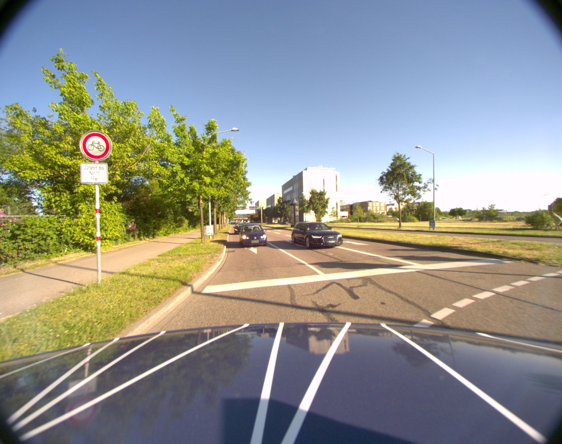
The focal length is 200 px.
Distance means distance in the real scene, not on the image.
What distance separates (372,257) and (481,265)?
325 cm

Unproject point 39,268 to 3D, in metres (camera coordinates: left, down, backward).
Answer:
(8.64, 1.56, -7.03)

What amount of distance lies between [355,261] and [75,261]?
11.5m

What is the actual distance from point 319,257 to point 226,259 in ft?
14.5

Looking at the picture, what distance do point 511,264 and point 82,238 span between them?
55.1 feet

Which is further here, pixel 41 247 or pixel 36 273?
pixel 41 247

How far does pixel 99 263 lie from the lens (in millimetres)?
7986

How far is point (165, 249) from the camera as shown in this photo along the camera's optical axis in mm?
11897

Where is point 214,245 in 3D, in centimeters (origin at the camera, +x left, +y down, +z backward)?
(467, 143, -1355)

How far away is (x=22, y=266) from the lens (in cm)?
778

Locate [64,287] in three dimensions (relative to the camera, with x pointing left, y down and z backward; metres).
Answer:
(5.64, 1.64, -5.11)

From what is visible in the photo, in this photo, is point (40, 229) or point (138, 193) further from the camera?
point (138, 193)

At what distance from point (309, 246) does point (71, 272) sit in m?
9.73

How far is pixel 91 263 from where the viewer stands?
8.13 metres

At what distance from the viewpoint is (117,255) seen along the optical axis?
9909mm

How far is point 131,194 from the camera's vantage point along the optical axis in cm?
1280

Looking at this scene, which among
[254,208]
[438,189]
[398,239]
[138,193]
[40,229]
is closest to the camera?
[40,229]

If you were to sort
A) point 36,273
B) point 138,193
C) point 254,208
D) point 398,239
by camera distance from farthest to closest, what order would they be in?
1. point 254,208
2. point 138,193
3. point 398,239
4. point 36,273

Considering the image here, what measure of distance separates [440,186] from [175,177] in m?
30.6

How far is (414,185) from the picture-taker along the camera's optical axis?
28864 mm

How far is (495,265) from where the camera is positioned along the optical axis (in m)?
6.30

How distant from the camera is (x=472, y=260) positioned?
22.9ft

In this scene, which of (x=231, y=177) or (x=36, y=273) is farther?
(x=231, y=177)
